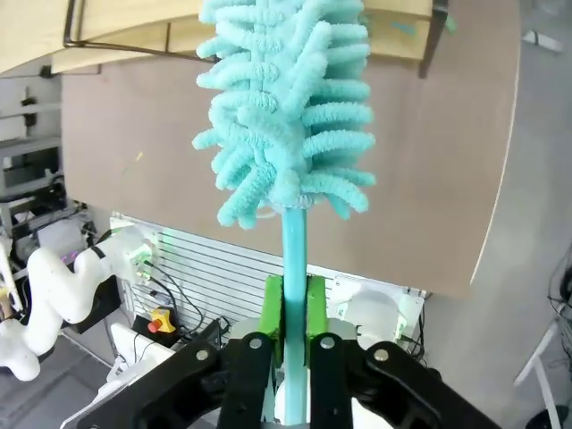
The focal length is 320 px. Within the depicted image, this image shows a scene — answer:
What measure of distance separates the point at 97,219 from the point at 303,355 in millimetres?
2565

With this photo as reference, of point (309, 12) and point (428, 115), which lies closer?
point (309, 12)

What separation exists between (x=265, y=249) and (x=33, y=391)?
149.22 inches

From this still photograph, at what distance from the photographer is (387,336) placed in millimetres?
663

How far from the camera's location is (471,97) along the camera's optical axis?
459 millimetres

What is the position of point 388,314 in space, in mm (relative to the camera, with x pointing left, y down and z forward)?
(-245, 223, 723)

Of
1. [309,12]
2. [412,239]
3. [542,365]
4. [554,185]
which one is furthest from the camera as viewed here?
[542,365]

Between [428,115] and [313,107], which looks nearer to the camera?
[313,107]

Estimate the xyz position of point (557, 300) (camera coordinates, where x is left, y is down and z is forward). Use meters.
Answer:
(-1.430, 0.421, 1.229)

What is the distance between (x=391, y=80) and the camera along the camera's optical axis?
502 millimetres

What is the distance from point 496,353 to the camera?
1.455 metres

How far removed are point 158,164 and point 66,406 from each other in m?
3.457

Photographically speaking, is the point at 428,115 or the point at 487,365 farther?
the point at 487,365

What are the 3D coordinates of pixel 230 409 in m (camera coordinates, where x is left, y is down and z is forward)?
(0.015, 0.050, 0.075)

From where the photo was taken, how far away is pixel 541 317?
1.297 meters

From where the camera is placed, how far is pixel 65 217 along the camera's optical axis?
210.7 cm

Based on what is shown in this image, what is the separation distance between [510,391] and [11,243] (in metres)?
3.457

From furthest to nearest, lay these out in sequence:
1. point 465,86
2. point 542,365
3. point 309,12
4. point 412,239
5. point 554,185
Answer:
point 542,365 > point 554,185 > point 412,239 > point 465,86 > point 309,12

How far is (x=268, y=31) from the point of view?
4.09 inches

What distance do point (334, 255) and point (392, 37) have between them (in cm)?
42.7

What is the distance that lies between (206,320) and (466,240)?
0.841 meters

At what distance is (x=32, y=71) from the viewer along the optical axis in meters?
2.065

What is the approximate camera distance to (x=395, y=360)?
9.0 centimetres
